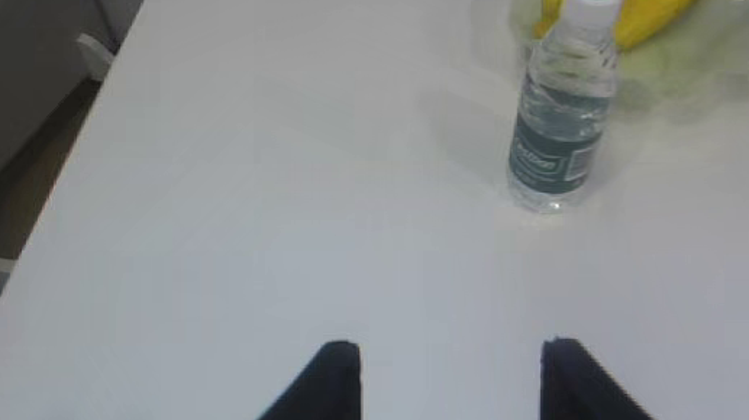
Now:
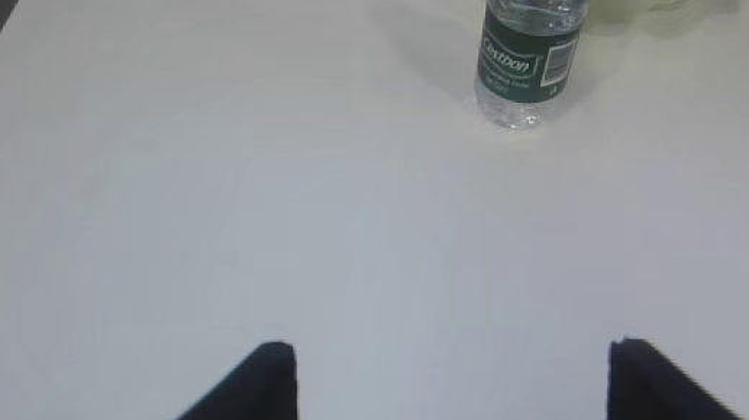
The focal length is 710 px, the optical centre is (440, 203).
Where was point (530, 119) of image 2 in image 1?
[556, 205]
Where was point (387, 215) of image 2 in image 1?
[426, 294]
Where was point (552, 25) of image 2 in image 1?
[576, 132]
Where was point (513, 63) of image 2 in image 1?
[541, 161]
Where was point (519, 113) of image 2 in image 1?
[545, 201]
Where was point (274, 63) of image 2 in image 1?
[327, 147]
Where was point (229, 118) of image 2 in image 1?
[288, 200]
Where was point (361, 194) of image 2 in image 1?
[403, 274]
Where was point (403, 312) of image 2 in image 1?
[440, 386]
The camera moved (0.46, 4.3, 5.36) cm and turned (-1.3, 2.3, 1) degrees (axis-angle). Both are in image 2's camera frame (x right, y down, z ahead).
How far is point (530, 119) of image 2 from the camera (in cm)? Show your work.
Match in image 1: (556, 205)
Lens distortion: small
Corrected for the turn = (556, 205) rotated by (1.3, -2.3, -1) degrees = (527, 187)
Parallax in y = 187 - 119 = 68 px
Pixels from centre = 187 - 203 = -16 px
Depth = (focal length × move down - pixels from centre × move ahead) / parallax = (710 × 4.3 - (-16) × 5.36) / 68 = (3053 - (-85.76)) / 68 = 3138.76 / 68 = 46.2 cm
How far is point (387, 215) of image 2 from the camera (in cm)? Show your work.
Match in image 1: (426, 294)
Lens distortion: small
Corrected for the turn = (426, 294) rotated by (1.3, -2.3, -1) degrees = (399, 278)
Parallax in y = 278 - 215 = 63 px
Pixels from centre = 278 - 203 = 75 px
Depth = (focal length × move down - pixels from centre × move ahead) / parallax = (710 × 4.3 - 75 × 5.36) / 63 = (3053 - 402) / 63 = 2651 / 63 = 42.1 cm
